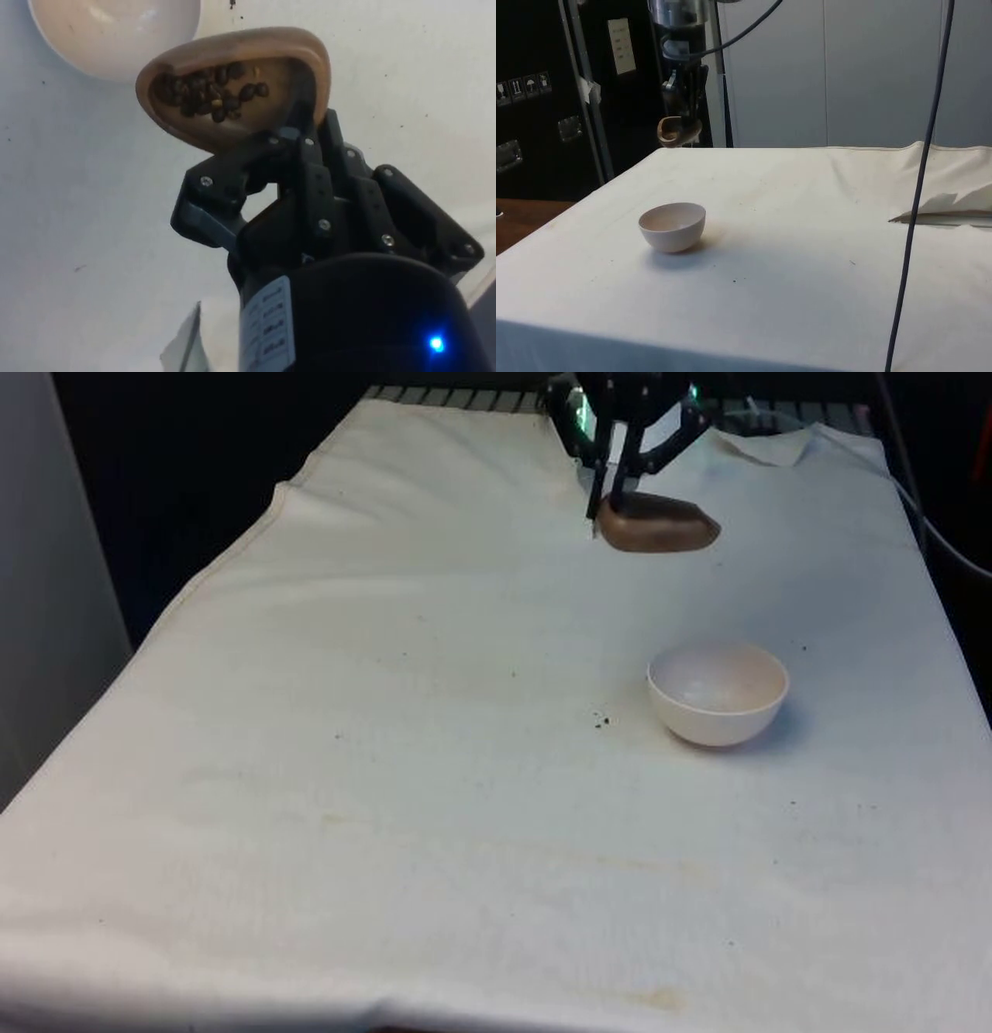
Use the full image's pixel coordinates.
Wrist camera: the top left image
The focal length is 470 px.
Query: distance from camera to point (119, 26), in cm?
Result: 39.1 cm
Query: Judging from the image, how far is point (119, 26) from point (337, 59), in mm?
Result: 199 mm
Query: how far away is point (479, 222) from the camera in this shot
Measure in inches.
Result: 24.5 in
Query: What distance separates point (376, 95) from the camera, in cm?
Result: 48.1 cm
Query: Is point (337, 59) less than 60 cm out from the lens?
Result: yes
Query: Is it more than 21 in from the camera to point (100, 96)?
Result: no
